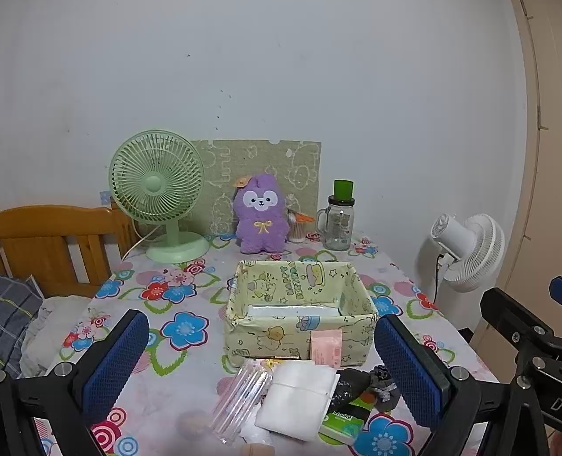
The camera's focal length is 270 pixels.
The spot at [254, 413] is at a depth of 25.0 centimeters.
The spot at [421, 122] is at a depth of 76.9 centimeters.
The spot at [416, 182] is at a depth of 84.0 centimeters.
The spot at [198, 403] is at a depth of 27.4 centimeters.
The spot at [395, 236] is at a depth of 90.1 centimeters.
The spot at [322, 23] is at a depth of 62.1 centimeters.
